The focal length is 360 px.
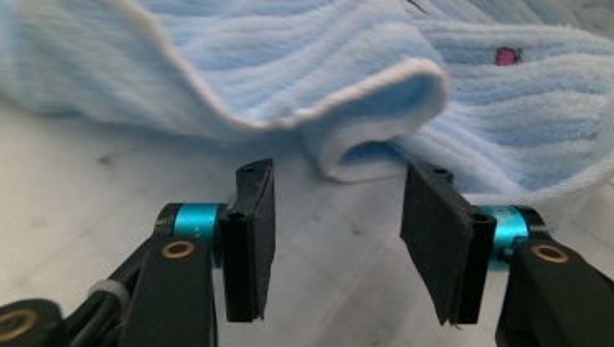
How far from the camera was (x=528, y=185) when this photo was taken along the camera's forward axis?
0.121 meters

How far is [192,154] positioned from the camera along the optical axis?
12.9 centimetres

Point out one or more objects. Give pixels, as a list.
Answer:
- towel (368, 114)

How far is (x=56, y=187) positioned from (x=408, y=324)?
0.393ft

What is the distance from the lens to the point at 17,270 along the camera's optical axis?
10.1 centimetres

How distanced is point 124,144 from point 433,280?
111 mm

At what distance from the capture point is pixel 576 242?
0.408ft

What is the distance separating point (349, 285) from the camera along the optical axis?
0.112m

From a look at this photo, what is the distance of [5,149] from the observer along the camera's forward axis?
12.1 centimetres

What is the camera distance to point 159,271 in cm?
6.2

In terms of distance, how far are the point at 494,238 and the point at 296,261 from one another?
0.060 m

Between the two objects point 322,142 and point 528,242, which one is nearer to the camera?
point 528,242

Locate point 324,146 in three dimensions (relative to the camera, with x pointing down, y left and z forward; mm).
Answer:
(-9, -6, 123)

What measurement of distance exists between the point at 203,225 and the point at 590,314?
6.9 cm

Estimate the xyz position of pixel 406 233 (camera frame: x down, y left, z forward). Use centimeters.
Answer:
(1.9, -3.2, 11.4)

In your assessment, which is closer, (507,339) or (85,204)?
(507,339)

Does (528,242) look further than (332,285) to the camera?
No

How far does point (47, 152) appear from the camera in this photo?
0.401 feet
